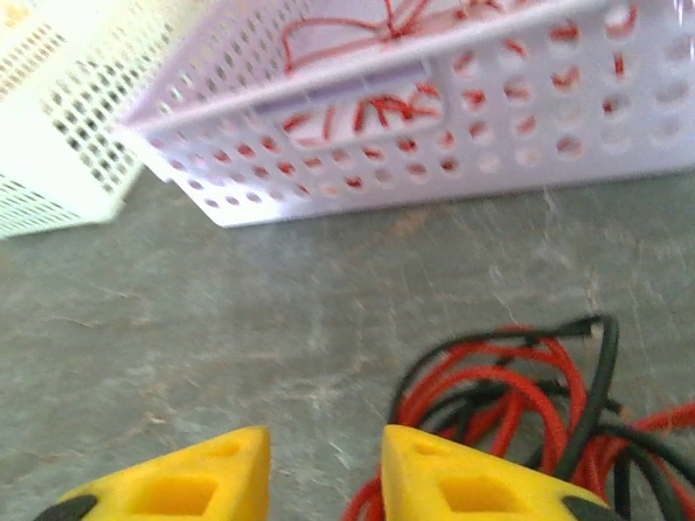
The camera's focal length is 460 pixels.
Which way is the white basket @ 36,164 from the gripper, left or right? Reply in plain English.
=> The white basket @ 36,164 lies to the gripper's left.
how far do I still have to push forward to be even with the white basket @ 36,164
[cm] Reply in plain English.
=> The white basket @ 36,164 lies ahead of the gripper tips, along the gripper axis, by 22.0 cm.
